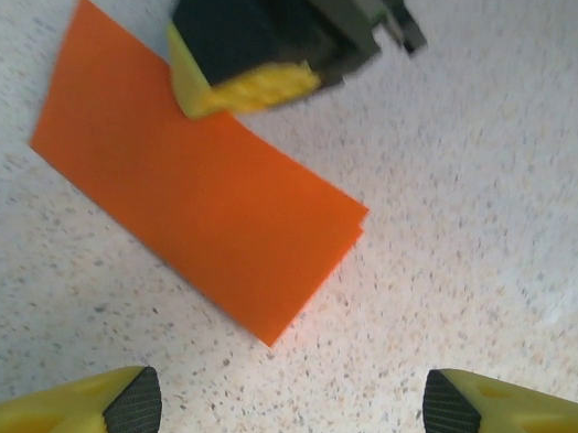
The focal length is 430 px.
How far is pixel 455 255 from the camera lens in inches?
10.91

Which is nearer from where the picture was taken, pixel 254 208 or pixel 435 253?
pixel 254 208

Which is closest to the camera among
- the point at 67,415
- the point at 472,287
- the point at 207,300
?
the point at 67,415

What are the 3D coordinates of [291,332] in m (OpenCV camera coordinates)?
(0.002, 0.066, 0.242)

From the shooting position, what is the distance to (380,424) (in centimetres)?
22.9

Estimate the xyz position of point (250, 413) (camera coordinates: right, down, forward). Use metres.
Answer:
(-0.020, 0.104, 0.221)

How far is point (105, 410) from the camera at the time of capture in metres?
0.069

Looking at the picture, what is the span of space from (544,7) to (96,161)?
0.399 metres

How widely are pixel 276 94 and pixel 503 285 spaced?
19.4 cm

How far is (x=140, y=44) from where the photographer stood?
0.214 metres

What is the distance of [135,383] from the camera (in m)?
0.081

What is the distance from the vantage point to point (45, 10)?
0.983 ft

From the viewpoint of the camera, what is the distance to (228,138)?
203mm

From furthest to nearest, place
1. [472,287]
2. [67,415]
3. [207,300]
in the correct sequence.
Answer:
1. [472,287]
2. [207,300]
3. [67,415]

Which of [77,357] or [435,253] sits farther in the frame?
[435,253]

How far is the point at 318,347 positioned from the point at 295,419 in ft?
0.131

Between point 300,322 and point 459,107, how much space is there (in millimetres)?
205

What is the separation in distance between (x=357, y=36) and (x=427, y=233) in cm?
16.0

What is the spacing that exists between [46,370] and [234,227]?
0.121 meters

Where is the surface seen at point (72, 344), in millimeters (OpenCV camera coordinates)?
(-114, 67, 220)

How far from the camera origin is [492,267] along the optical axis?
0.914 feet

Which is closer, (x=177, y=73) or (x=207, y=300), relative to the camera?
(x=177, y=73)

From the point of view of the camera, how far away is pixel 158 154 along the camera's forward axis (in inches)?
8.71
